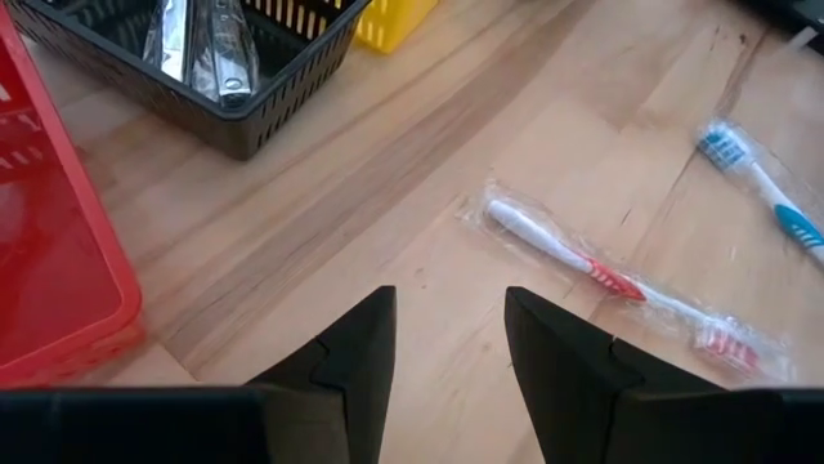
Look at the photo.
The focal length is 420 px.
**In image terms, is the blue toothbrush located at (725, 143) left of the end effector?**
no

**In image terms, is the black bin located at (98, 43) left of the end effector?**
yes

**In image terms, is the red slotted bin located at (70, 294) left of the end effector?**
yes

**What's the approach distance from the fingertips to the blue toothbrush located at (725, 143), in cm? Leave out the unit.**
18.4

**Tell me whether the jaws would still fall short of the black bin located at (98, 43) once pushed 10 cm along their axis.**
no

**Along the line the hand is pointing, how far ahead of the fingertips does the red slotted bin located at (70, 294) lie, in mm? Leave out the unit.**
43

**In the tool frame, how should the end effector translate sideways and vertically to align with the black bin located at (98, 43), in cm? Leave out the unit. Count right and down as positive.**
-12.4, -7.0

